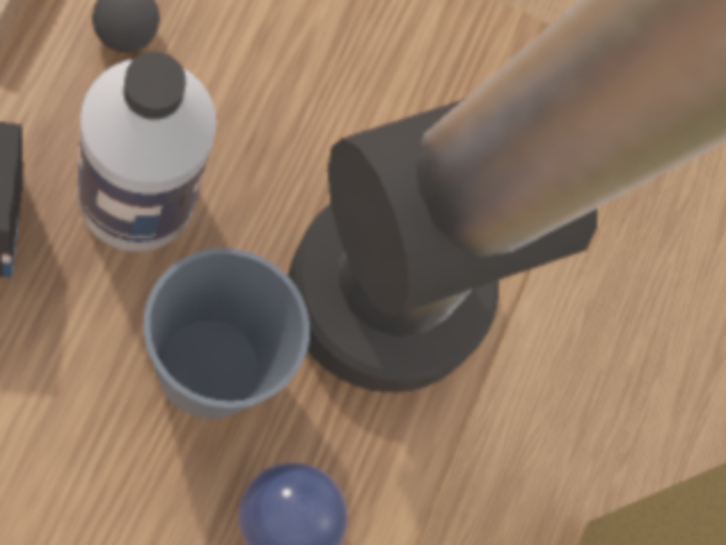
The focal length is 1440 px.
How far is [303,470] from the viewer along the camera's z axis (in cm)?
74.2

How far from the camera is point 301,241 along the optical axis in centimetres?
80.0

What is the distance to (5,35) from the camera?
832mm

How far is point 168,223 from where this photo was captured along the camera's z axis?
2.564 ft

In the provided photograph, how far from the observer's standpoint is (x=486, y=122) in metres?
0.562

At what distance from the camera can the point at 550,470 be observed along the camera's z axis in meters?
1.815
